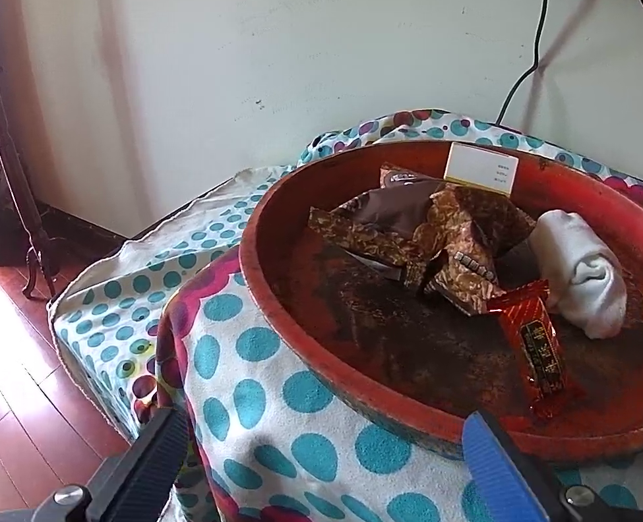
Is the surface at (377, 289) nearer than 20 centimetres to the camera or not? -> no
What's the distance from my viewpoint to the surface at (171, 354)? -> 25.5 centimetres
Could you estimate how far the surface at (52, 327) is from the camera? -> 46.6 centimetres
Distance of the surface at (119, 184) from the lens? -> 120.8 centimetres
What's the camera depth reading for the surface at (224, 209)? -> 68.5 centimetres
